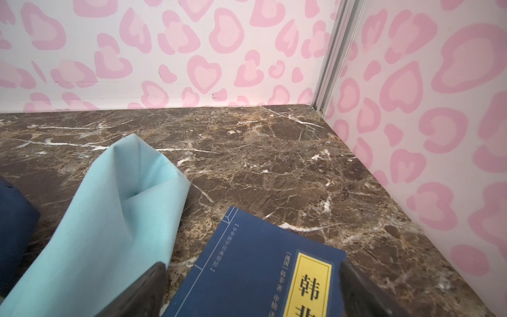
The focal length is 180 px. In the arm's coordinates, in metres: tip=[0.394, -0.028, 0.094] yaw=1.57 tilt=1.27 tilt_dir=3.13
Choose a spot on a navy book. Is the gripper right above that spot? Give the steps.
Navy book: at (255, 274)
Spot straight below the gripper: (246, 297)
Error right in the picture ≈ 0.008 m
Error up in the picture ≈ 0.016 m
Picture right, in the arm's axes = (cos(yaw), sin(yaw)) = (cos(1.57), sin(1.57)) = (0.001, 1.000)
Picture up, in the arm's axes = (-sin(yaw), cos(yaw)) = (-1.000, 0.001)
Move = error right × picture right + error up × picture up = 0.008 × (0.001, 1.000) + 0.016 × (-1.000, 0.001) = (-0.016, 0.008) m
Target = tip + move = (0.394, -0.028) + (-0.016, 0.008) = (0.378, -0.020) m
Length of the move = √((-0.016)² + 0.008²) = 0.018 m
Lined up (within 0.02 m)? 0.018 < 0.02, so yes
